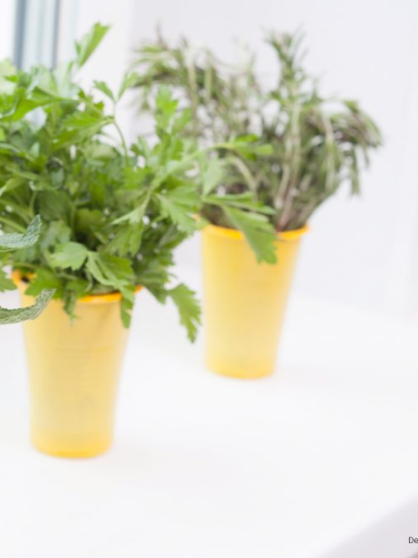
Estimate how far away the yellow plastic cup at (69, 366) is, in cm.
115.5
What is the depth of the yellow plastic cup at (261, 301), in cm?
128.2
